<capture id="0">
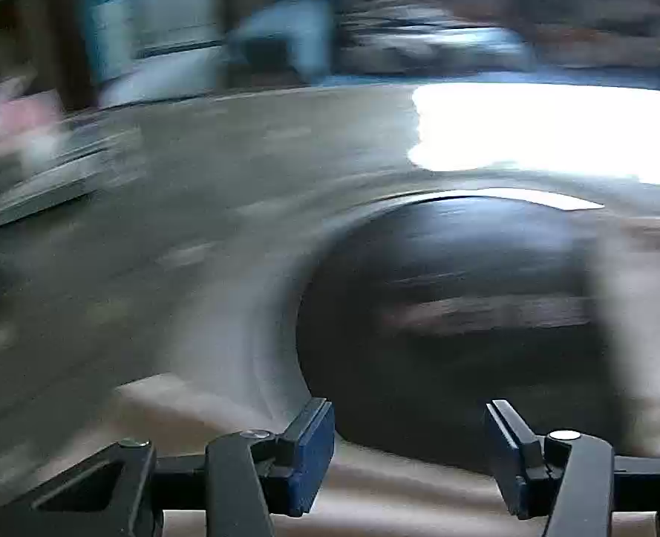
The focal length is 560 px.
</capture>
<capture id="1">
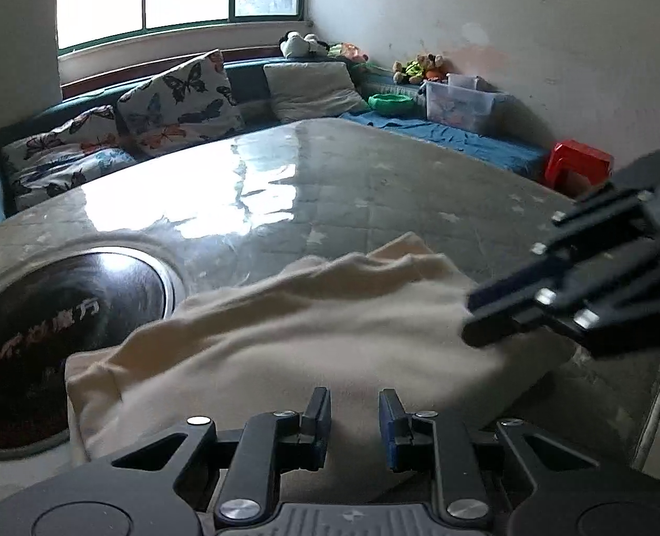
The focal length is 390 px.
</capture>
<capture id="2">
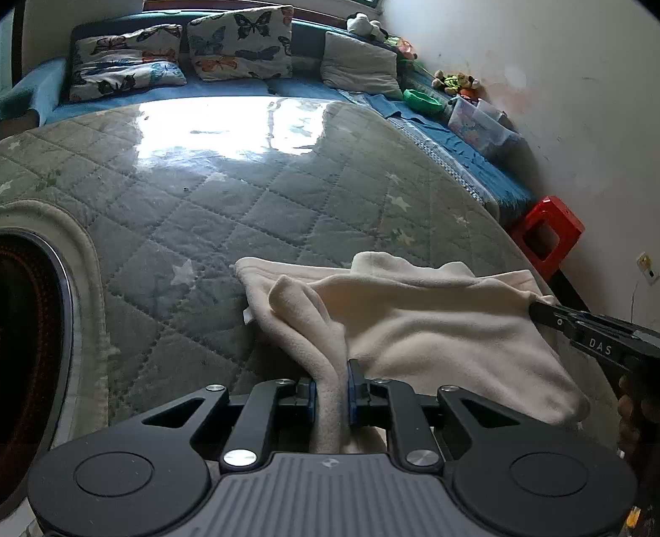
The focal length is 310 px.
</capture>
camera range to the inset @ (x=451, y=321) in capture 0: 25.9cm
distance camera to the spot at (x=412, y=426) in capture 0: 21.3cm
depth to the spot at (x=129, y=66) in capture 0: 335.4cm
